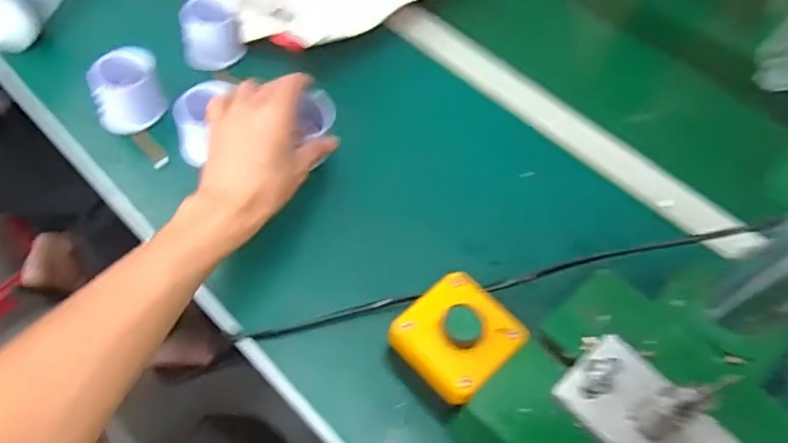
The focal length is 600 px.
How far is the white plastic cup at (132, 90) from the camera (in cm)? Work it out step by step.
Endpoints: (114, 49), (140, 132)
Physical size ~ 8.0 cm
Apparent size = sqrt((140 - 114)**2 + (132 - 49)**2) = 87 px
Distance = focal length * physical size / apparent size = 600 * 8.0 / 87 = 55.2 cm
